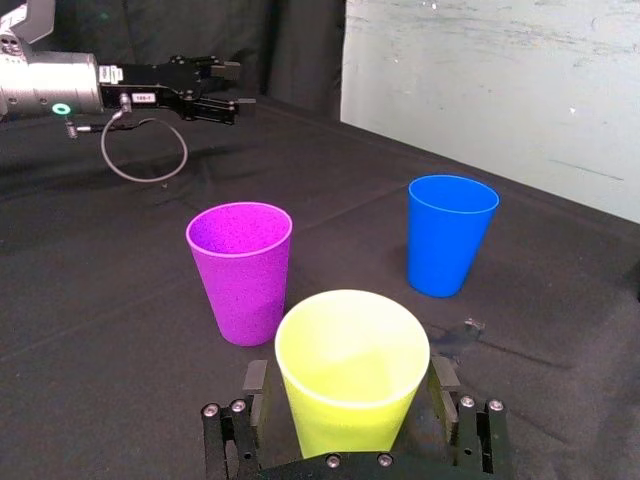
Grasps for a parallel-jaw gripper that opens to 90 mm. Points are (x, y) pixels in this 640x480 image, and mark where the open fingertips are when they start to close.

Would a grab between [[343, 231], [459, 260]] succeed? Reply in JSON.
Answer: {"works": false, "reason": "slips"}

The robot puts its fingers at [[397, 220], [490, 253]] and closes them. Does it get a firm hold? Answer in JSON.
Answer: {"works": true}

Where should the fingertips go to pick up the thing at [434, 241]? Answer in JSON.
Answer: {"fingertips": [[387, 235], [503, 251]]}

